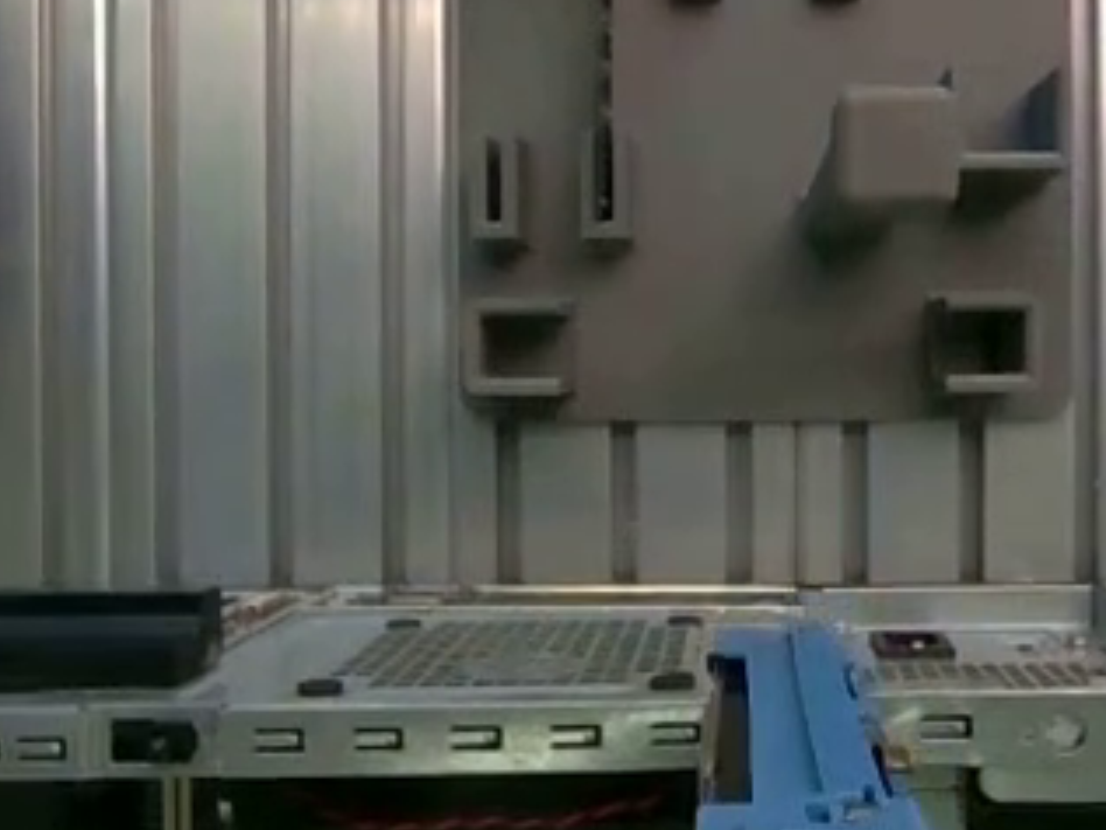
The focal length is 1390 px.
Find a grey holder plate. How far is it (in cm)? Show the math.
Pixel: (743, 295)
Endpoints: (453, 99), (1069, 99)
Span in pixels = 1069 - 453 = 616 px
Physical span: about 20.2 cm
Distance from the camera = focal length * physical span / span in pixels = 1390 * 20.2 / 616 = 45.6 cm
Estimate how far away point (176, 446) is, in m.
0.474
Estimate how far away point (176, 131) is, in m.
0.473
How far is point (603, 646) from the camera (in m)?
0.364
